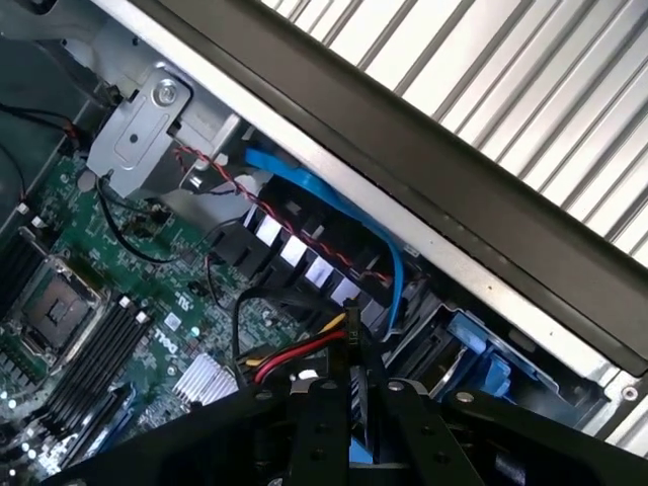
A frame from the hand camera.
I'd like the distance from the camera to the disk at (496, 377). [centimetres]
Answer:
18.4 centimetres
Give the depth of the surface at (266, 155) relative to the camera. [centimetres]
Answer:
19.4 centimetres
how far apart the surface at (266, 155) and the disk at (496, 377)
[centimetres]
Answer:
15.1 centimetres
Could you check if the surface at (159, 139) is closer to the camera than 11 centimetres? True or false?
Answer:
false
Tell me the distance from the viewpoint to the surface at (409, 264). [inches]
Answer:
8.0 inches
